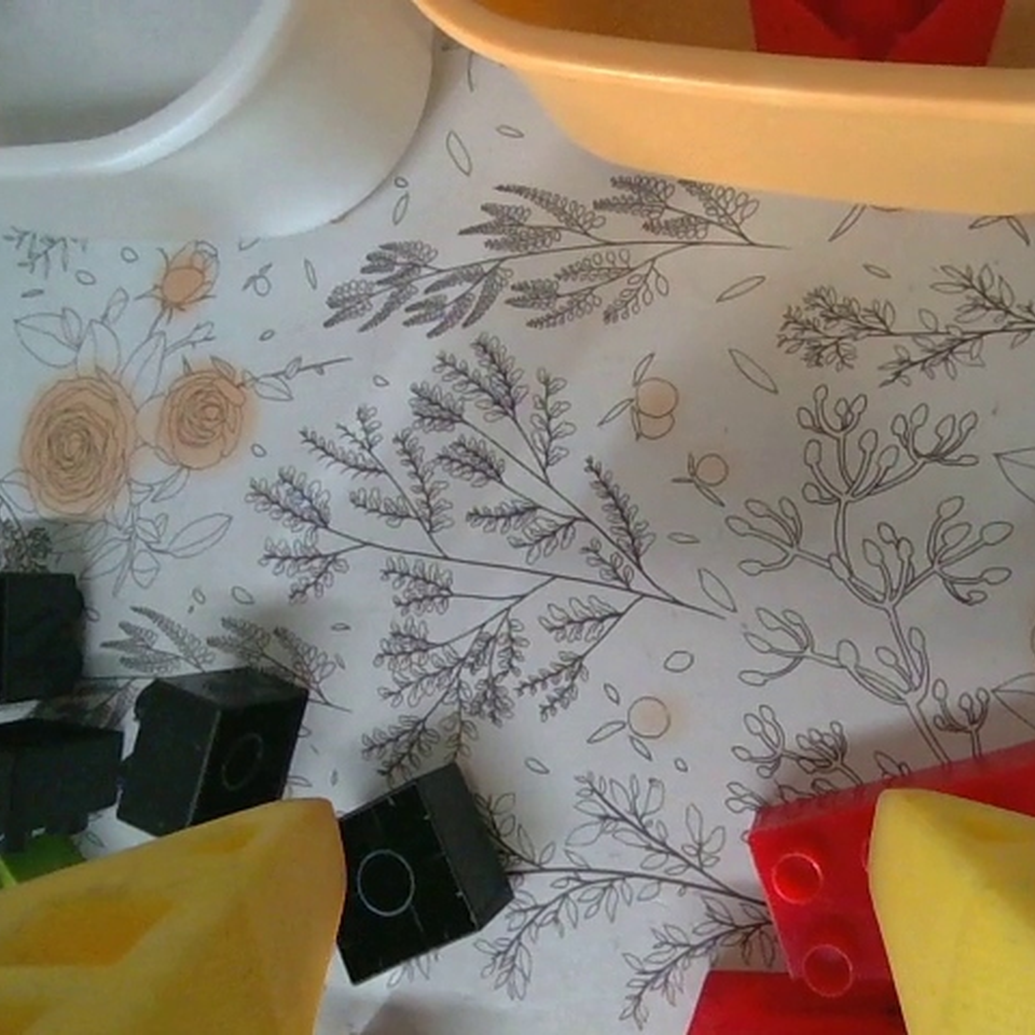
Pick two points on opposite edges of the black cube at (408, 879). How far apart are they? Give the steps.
Actual size ≈ 3.2 cm
Edge pixels: (374, 800), (439, 948)
Size in pixels = √((439 − 374)² + (948 − 800)²) = 162 px
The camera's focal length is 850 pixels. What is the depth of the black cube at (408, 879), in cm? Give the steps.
Depth = focal length × actual size / size in pixels = 850 × 3.2 / 162 = 16.8 cm
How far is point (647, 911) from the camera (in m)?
0.177
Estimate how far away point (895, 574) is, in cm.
17.0
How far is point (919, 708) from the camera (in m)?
0.167
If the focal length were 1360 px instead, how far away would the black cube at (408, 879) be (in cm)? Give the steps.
Depth = focal length × actual size / size in pixels = 1360 × 3.2 / 162 = 26.9 cm
